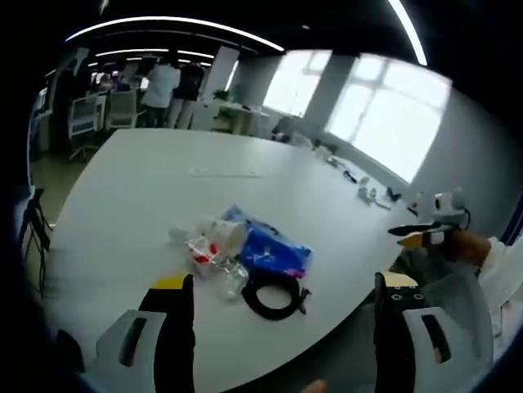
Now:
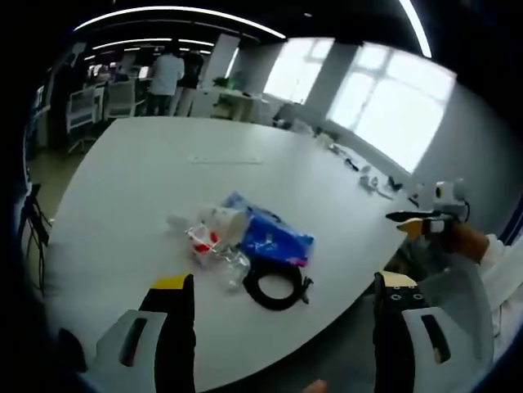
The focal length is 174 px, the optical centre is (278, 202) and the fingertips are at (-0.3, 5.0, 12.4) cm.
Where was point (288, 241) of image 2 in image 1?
[285, 254]
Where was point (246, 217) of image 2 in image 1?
[245, 229]
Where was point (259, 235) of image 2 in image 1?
[257, 247]
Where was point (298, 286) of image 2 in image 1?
[296, 297]
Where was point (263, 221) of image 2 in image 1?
[261, 234]
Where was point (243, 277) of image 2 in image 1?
[242, 287]
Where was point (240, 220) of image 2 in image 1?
[239, 232]
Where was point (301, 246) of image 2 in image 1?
[298, 258]
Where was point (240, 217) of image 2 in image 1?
[239, 229]
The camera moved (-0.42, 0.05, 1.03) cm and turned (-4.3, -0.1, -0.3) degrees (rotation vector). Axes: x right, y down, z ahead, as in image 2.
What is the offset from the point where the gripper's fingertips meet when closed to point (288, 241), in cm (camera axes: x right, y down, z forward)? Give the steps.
Same point in image 1: (285, 254)
Lens distortion: small
Without the rotation = (285, 254) rotated by (4.3, 0.1, 0.3) degrees = (285, 240)
Disparity in x = 285 - 288 = -3 px, too small to triangulate
Estimated depth ≈ 33.4 cm
Right of the camera ≈ 1.8 cm
Down from the camera ≈ 7.7 cm
From the fingertips = (right, down, depth) - fingertips = (1.8, 7.7, 33.4) - (-0.3, 5.0, 12.4) = (2.1, 2.7, 21.0) cm
Between the fingers? no
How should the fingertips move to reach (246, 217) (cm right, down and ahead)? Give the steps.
Same point in image 1: (245, 229)
Lens distortion: small
Without the rotation = (245, 229) rotated by (4.3, 0.1, 0.3) degrees = (245, 216)
Disparity in x = 245 - 246 = -1 px, too small to triangulate
Estimated depth ≈ 32.9 cm
Right of the camera ≈ -6.3 cm
Down from the camera ≈ 2.8 cm
From the fingertips = (right, down, depth) - fingertips = (-6.3, 2.8, 32.9) - (-0.3, 5.0, 12.4) = (-6.0, -2.2, 20.5) cm
Between the fingers? no
